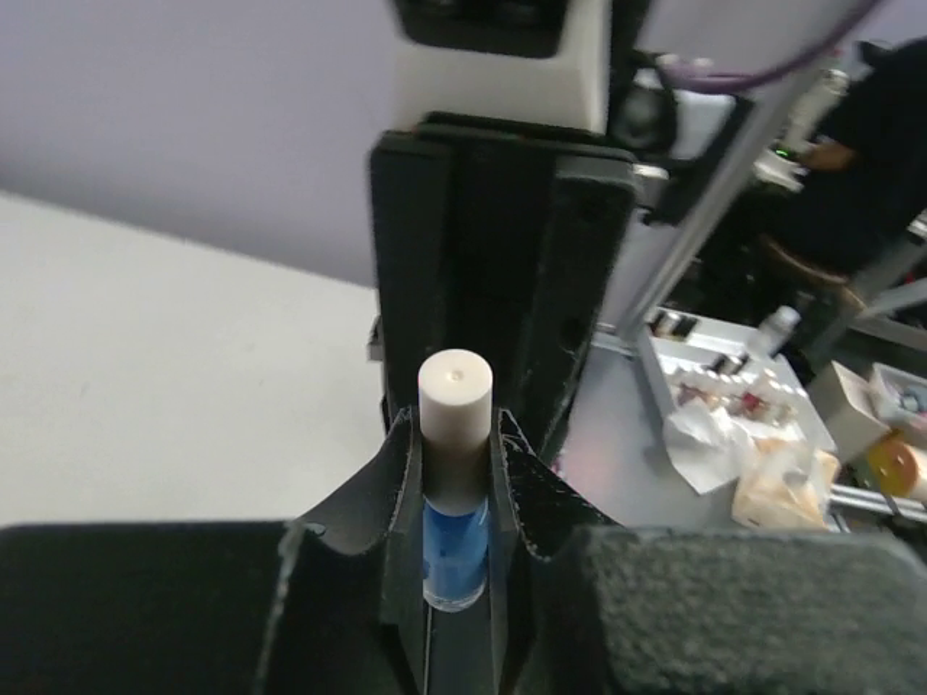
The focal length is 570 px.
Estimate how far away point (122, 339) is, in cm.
62.6
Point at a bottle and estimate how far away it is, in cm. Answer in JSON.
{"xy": [774, 332], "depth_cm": 91.7}
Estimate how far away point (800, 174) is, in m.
1.751
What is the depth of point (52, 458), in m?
0.513
